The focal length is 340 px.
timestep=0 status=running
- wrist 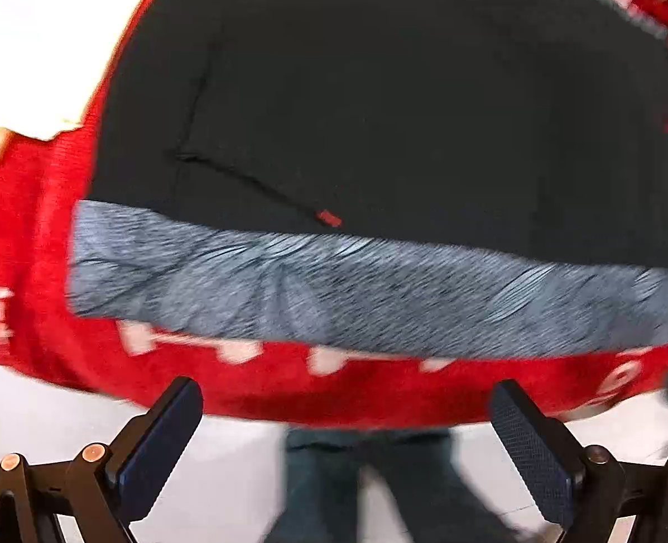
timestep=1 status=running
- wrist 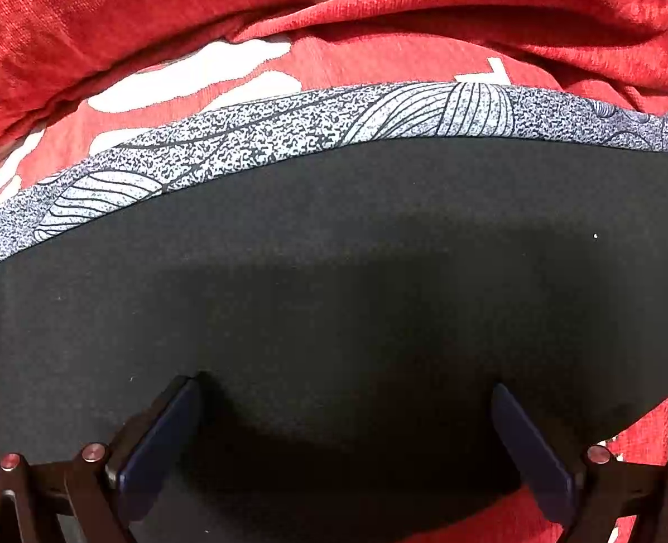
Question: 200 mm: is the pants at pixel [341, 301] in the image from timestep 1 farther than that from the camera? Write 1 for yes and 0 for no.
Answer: 0

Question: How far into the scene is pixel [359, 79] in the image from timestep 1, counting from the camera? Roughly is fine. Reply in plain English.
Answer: Pixel [359, 79] in the image from timestep 1 appears at a camera distance of 153 mm.

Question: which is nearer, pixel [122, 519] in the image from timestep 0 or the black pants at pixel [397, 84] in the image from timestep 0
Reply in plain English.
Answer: Between pixel [122, 519] in the image from timestep 0 and the black pants at pixel [397, 84] in the image from timestep 0, the lens is nearest to pixel [122, 519] in the image from timestep 0.

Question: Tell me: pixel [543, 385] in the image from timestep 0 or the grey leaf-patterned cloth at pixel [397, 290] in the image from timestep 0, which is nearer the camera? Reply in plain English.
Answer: Between pixel [543, 385] in the image from timestep 0 and the grey leaf-patterned cloth at pixel [397, 290] in the image from timestep 0, the one that comes first in depth is the grey leaf-patterned cloth at pixel [397, 290] in the image from timestep 0.

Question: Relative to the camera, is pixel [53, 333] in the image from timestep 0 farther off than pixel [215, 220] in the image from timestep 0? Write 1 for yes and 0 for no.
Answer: 1

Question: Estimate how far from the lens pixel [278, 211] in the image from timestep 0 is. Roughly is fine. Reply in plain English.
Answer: The depth of pixel [278, 211] in the image from timestep 0 is 109 mm.

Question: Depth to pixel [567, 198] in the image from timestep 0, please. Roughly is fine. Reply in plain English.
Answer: Pixel [567, 198] in the image from timestep 0 has a depth from the camera of 113 mm.

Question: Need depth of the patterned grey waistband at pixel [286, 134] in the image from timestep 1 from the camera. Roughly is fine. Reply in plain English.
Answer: The distance from the camera to the patterned grey waistband at pixel [286, 134] in the image from timestep 1 is 132 mm.

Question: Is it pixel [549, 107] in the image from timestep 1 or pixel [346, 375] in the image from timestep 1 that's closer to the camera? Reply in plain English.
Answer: Comparing pixel [549, 107] in the image from timestep 1 and pixel [346, 375] in the image from timestep 1, the smaller distance from the camera belongs to pixel [346, 375] in the image from timestep 1.

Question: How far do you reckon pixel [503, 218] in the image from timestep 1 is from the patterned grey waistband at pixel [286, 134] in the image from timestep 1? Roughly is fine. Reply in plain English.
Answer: In the real scene, pixel [503, 218] in the image from timestep 1 and the patterned grey waistband at pixel [286, 134] in the image from timestep 1 are separated by 95 mm, point to point.

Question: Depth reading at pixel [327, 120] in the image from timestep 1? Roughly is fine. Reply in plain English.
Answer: The distance from the camera to pixel [327, 120] in the image from timestep 1 is 132 mm.

